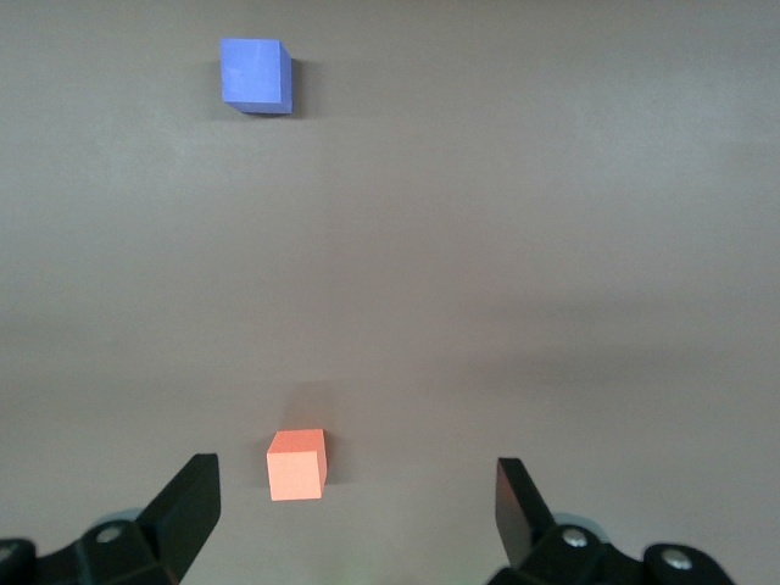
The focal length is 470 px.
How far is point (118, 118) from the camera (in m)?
0.534
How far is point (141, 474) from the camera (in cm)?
61.8
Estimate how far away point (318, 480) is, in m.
0.564
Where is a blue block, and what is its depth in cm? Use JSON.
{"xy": [256, 63], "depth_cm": 47.3}
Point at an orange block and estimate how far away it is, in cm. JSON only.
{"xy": [296, 451], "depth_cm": 56.2}
